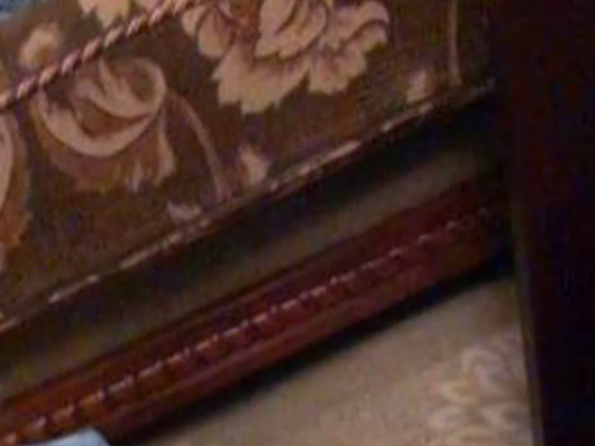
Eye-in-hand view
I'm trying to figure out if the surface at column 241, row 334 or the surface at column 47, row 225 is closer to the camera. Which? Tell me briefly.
Going with the surface at column 47, row 225.
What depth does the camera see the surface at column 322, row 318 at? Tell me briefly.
It's 82.4 centimeters away.
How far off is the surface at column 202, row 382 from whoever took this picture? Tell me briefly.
Estimated at 81.8 centimeters.
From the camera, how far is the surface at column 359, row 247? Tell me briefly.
I'd estimate 82.2 centimeters.
